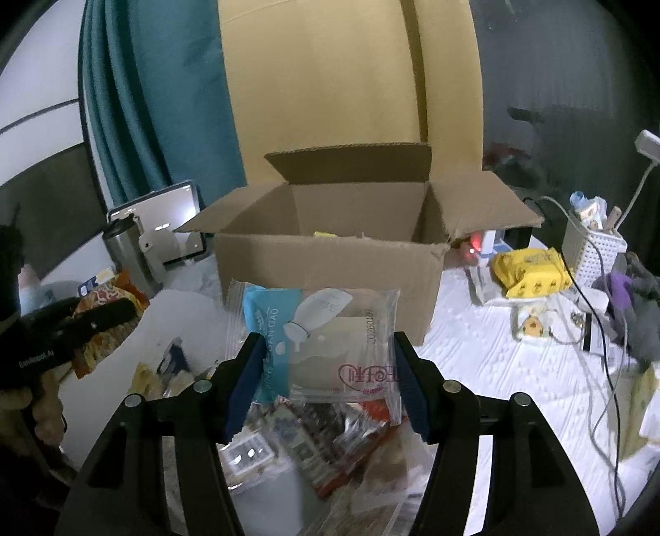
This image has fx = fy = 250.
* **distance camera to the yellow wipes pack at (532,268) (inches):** 10.4
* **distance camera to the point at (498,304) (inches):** 11.7
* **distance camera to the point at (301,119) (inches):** 15.1
